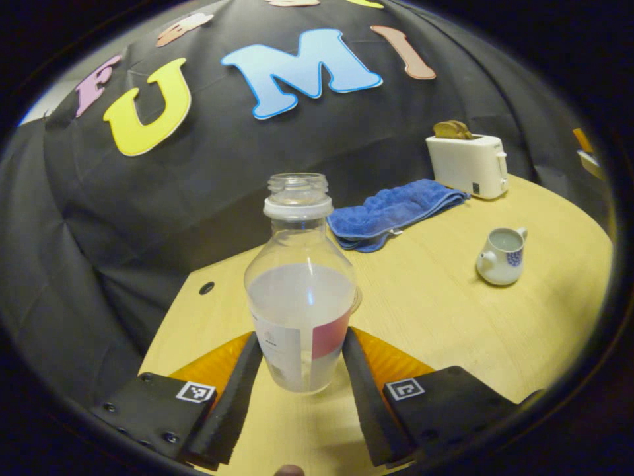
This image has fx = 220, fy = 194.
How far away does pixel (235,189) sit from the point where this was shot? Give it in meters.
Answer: Approximately 0.520 meters
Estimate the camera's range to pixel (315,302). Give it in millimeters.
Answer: Approximately 94 millimeters
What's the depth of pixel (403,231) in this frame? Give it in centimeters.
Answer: Approximately 45.7 centimeters
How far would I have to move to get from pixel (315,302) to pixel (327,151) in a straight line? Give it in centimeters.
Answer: Approximately 51.1 centimeters
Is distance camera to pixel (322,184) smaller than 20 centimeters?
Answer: Yep
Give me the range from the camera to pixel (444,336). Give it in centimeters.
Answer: Approximately 21.5 centimeters
